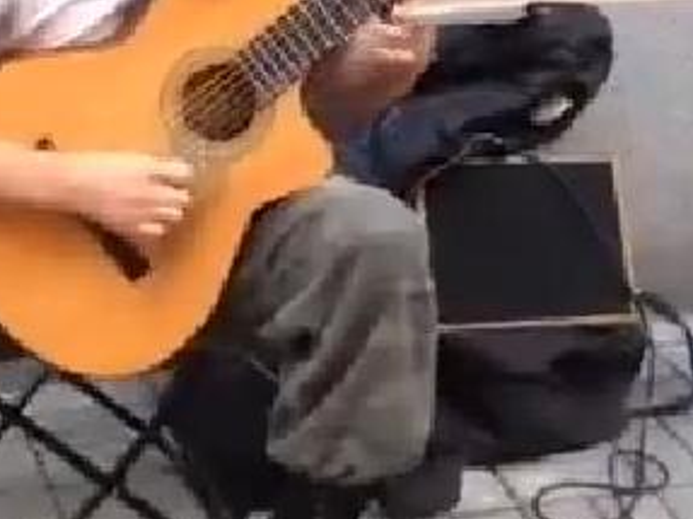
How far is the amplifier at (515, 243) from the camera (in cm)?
293.8
